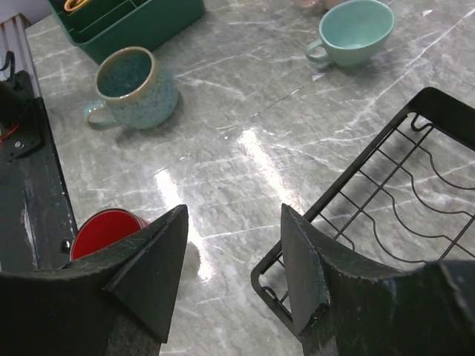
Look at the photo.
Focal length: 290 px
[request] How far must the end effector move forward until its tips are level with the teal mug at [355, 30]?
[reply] 13.7in
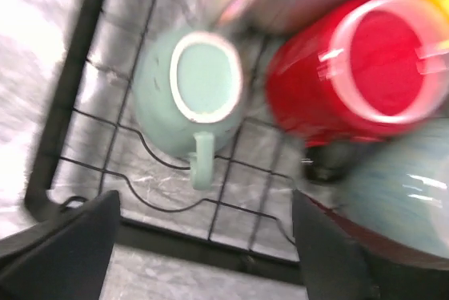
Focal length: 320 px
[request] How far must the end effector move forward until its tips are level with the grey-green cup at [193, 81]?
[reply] 2.6in
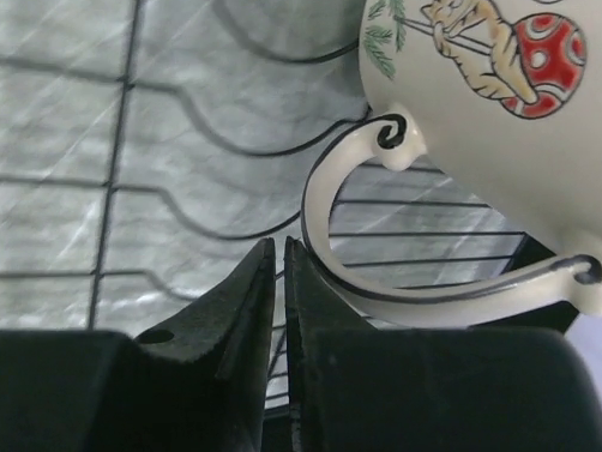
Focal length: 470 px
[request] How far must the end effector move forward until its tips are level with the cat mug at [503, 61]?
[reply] 0.8in
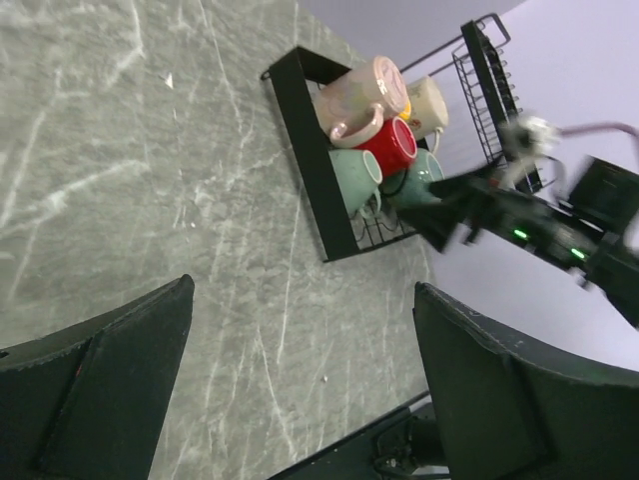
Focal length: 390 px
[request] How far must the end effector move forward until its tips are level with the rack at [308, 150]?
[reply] 13.0in
